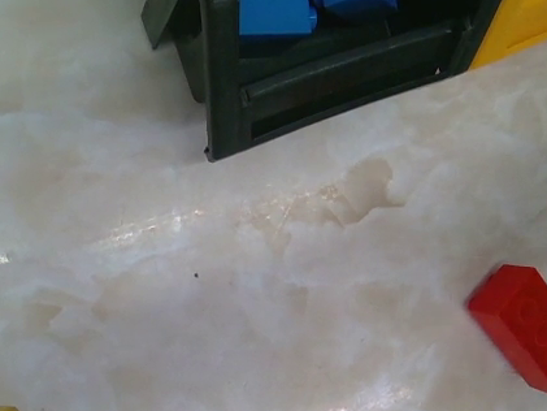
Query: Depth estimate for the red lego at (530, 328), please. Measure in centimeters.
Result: About 25.3 cm.
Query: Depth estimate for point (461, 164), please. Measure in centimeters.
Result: About 26.7 cm.
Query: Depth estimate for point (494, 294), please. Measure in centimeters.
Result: About 25.9 cm.
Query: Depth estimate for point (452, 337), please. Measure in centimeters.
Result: About 26.4 cm.
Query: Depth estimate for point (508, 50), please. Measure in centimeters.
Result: About 23.4 cm.
